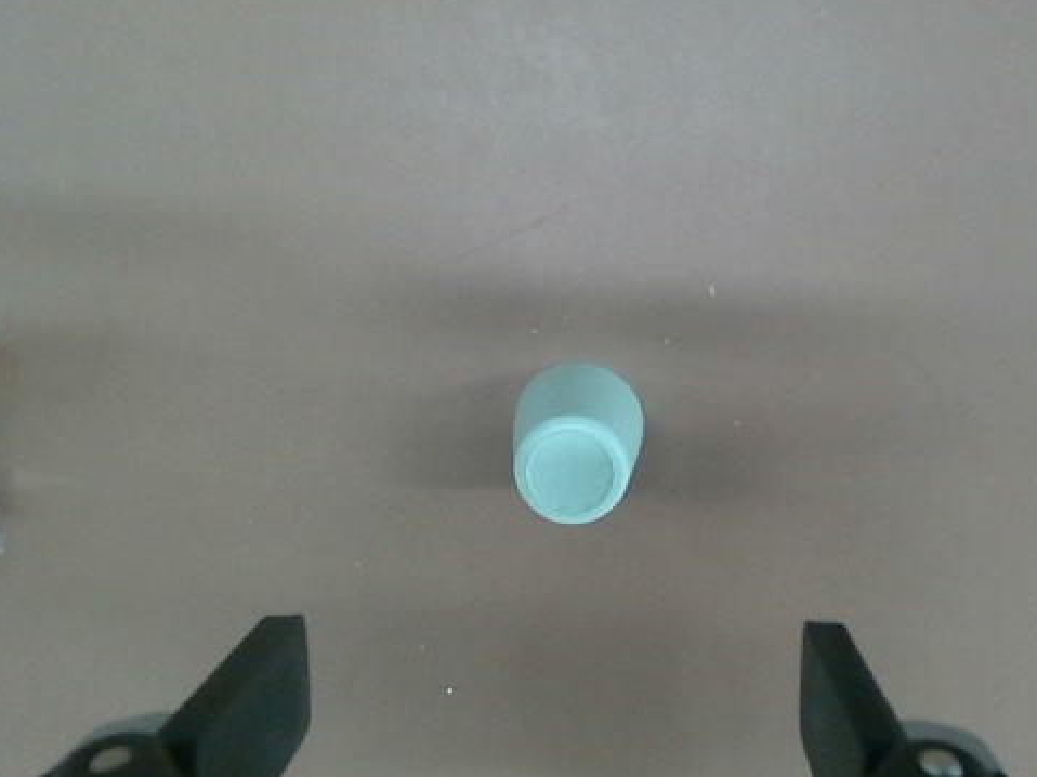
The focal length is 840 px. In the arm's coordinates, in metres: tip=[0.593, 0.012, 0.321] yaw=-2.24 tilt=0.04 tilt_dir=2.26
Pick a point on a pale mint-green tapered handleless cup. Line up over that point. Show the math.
Pale mint-green tapered handleless cup: pixel (581, 425)
Spot straight below the gripper: (598, 354)
Error right in the picture ≈ -0.007 m
Error up in the picture ≈ -0.020 m
Picture right, in the arm's axes = (cos(yaw), sin(yaw)) = (cos(-2.24), sin(-2.24)) = (-0.620, -0.784)
Picture up, in the arm's axes = (-sin(yaw), cos(yaw)) = (0.784, -0.620)
Move = error right × picture right + error up × picture up = -0.007 × (-0.620, -0.784) + (-0.020) × (0.784, -0.620) = (-0.011, 0.018) m
Goal = tip + move = (0.593, 0.012) + (-0.011, 0.018) = (0.582, 0.030) m
Distance to move = √((-0.011)² + 0.018²) = 0.021 m
Lined up to begin with (within 0.02 m)? 0.021 ≥ 0.02, so no
